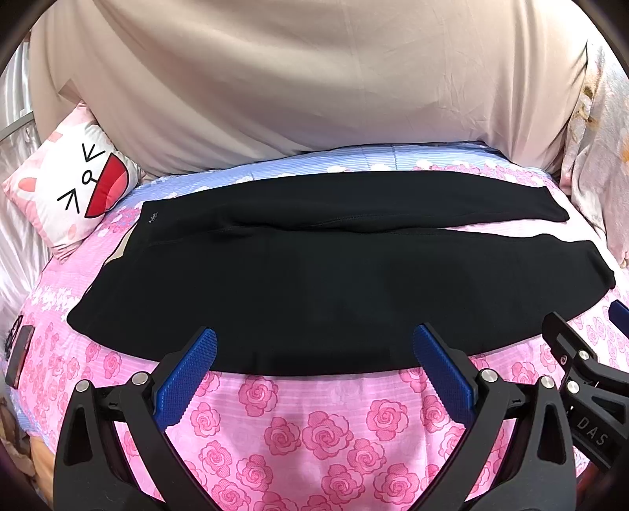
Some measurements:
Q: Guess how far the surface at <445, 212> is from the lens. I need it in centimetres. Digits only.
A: 31.8
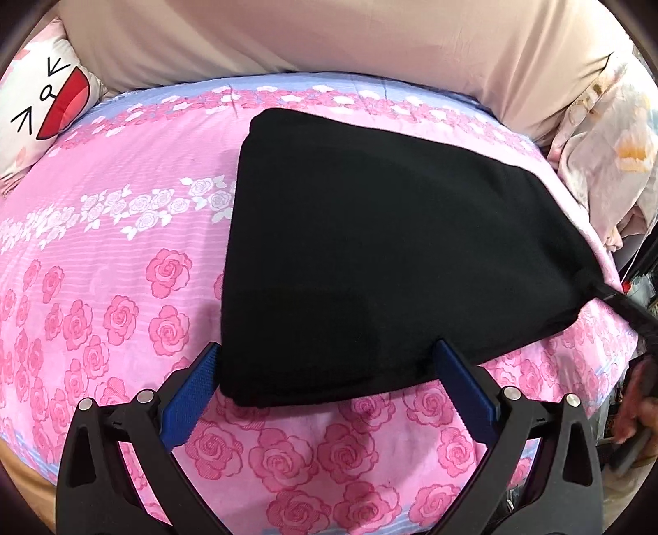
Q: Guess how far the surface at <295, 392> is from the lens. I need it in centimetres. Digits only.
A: 10.7
